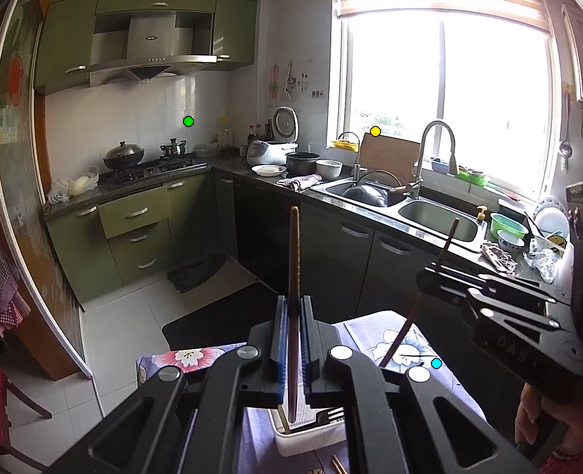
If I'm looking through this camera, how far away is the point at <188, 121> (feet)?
6

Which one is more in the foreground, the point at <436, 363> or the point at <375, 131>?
point at <436, 363>

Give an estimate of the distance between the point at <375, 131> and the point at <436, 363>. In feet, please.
5

